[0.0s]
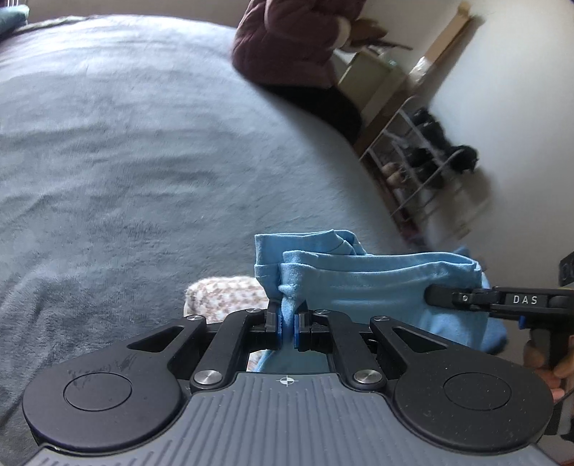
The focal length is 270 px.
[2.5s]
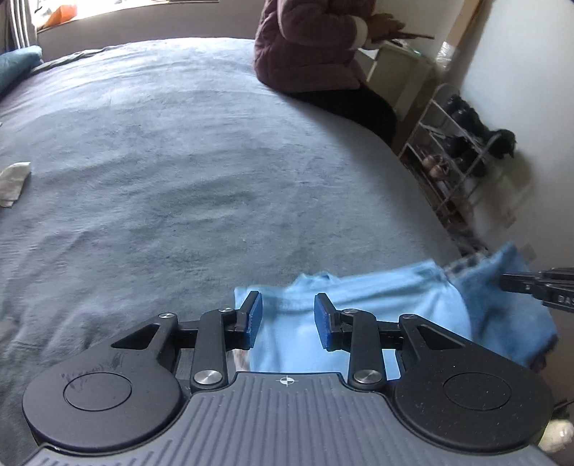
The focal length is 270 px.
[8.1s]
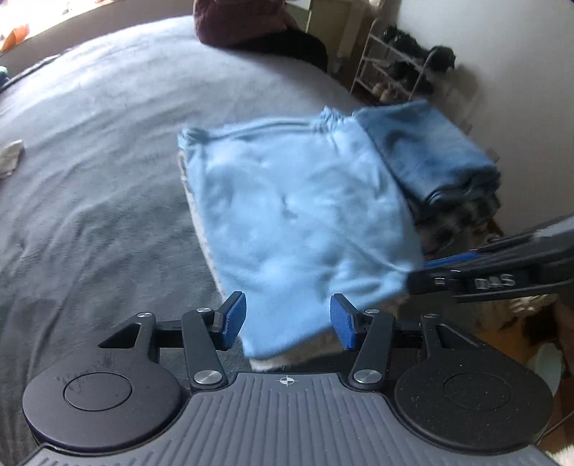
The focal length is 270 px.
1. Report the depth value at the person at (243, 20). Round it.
about 71 cm
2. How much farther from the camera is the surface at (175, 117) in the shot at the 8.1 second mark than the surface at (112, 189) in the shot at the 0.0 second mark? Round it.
15 cm
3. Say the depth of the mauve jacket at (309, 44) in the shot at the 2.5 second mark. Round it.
about 62 cm
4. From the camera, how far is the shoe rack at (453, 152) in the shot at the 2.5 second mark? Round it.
about 115 cm
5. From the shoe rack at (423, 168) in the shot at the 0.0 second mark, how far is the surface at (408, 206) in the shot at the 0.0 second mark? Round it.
about 39 cm
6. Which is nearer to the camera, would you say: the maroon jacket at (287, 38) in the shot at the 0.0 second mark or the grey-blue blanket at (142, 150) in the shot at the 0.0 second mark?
the grey-blue blanket
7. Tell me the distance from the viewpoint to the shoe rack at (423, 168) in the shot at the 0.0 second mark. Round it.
about 123 cm
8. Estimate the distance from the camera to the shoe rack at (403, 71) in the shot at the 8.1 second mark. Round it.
about 116 cm
